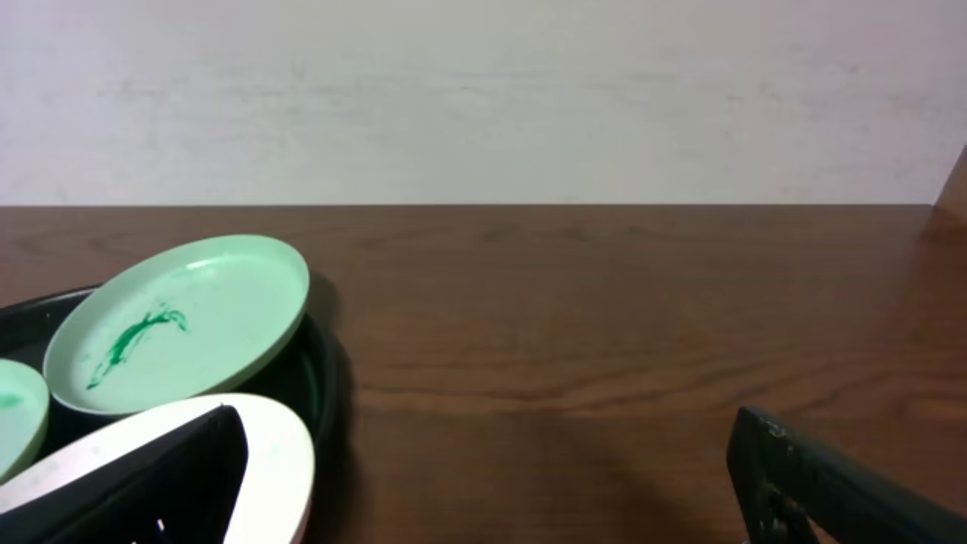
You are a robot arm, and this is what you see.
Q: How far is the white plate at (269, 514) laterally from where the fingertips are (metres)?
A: 0.104 m to the left
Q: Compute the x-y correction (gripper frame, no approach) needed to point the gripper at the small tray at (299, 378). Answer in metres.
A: 0.131 m to the left / 0.146 m down
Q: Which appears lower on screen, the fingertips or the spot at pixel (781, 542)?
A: the spot at pixel (781, 542)
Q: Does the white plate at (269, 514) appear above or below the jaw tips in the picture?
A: below
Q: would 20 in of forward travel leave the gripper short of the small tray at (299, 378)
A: no
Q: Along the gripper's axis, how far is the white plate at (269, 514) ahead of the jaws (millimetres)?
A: 96 mm
